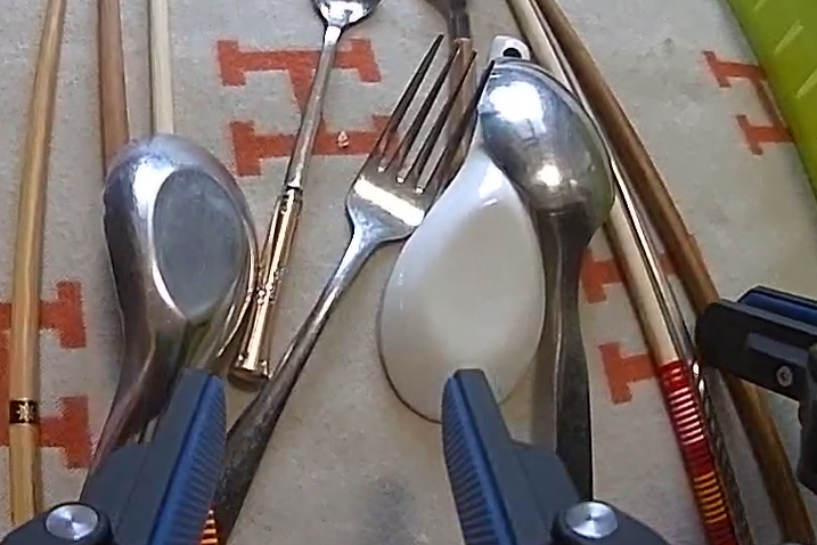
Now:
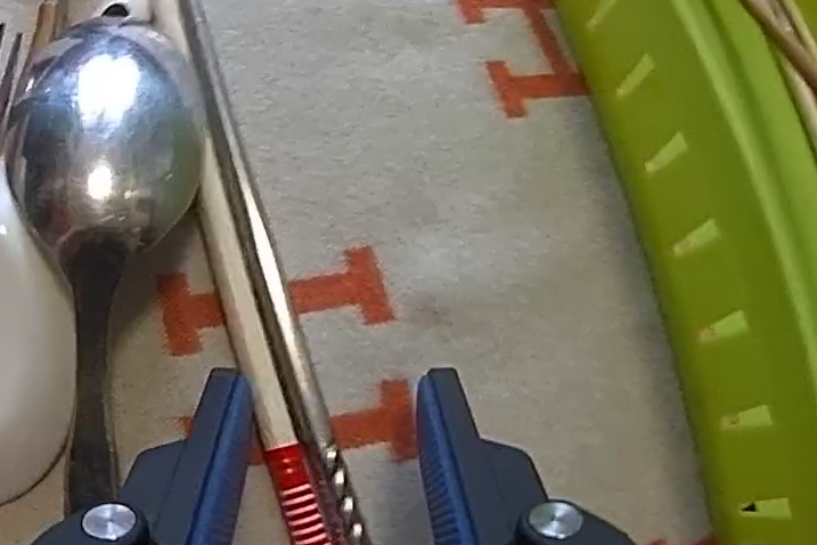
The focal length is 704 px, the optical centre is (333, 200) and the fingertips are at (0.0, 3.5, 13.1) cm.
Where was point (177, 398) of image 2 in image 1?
[596, 332]
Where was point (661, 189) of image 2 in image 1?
out of view
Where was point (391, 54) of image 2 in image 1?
[682, 106]
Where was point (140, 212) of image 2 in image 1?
[582, 196]
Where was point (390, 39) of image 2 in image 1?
[679, 95]
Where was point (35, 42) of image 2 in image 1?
[460, 70]
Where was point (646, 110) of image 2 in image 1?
out of view
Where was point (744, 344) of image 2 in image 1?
out of view
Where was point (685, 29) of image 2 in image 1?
out of view
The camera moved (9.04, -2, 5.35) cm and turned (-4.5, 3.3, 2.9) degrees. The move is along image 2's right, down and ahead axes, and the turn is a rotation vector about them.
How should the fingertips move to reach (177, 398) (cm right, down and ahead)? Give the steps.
Same point in image 1: (596, 332)
Lens distortion: too large to triangulate
Depth ≈ 12.7 cm
Right of the camera ≈ -3.0 cm
Down from the camera ≈ 3.7 cm
Offset = (right, down, depth) − fingertips = (-3.0, 3.7, 12.7) − (0.0, 3.5, 13.1) = (-3.0, 0.2, -0.4) cm
Between the fingers? maybe
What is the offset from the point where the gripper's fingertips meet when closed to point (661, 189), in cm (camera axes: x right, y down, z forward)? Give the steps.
Same point in image 1: out of view, so can't triangulate
Depth ≈ 14.8 cm
Right of the camera ≈ 7.5 cm
Down from the camera ≈ -0.2 cm
Offset = (right, down, depth) − fingertips = (7.5, -0.2, 14.8) − (0.0, 3.5, 13.1) = (7.5, -3.7, 1.7) cm
Between the fingers? no
